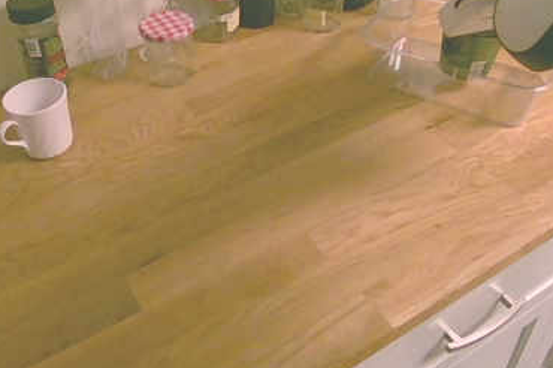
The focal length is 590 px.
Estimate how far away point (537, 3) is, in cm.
51.2
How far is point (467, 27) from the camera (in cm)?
70.3
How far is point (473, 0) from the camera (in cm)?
66.8
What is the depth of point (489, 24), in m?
0.709
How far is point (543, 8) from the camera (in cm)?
50.7
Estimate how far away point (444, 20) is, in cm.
71.6
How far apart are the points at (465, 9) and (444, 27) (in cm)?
4.4
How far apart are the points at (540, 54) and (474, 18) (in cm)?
16.7
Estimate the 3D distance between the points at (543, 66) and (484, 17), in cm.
17.3
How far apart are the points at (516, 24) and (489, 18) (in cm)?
17.2
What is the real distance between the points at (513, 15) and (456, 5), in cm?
14.8
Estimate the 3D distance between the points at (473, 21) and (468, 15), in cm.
1.8
